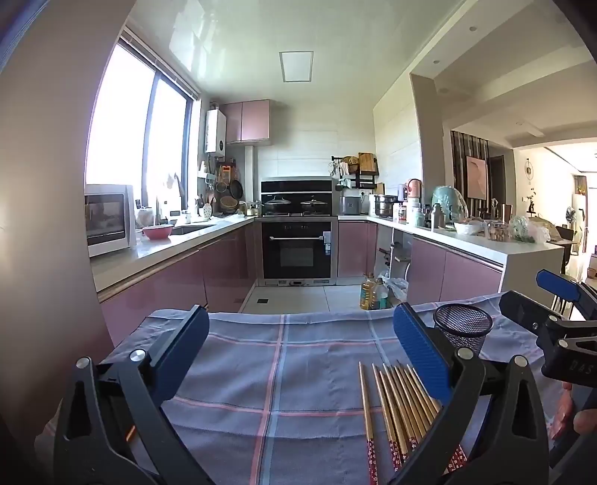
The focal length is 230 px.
Prompt: In the real world, how wide is the oven @ x=299, y=248, in cm? Format: JSON
Response: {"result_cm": 84.3}

Prompt: The oven @ x=299, y=248 is how far from the camera, in cm? Format: JSON
Response: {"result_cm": 252.0}

Prompt: I'd like the distance from the camera to the bamboo chopstick @ x=361, y=369. In cm, please. Format: JSON
Response: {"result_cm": 29.2}

Prompt: distance camera the blue-grey checked cloth
In cm, please. Format: JSON
Response: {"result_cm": 22.2}

